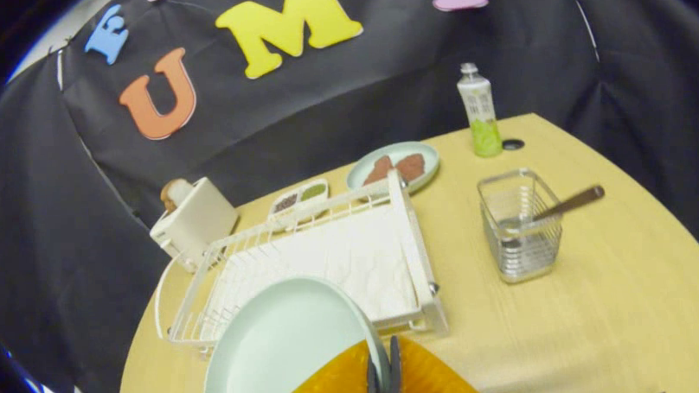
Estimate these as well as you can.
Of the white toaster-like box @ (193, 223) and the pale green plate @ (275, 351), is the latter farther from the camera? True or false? false
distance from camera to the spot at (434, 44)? 59 cm
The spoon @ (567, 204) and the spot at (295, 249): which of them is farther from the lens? the spot at (295, 249)
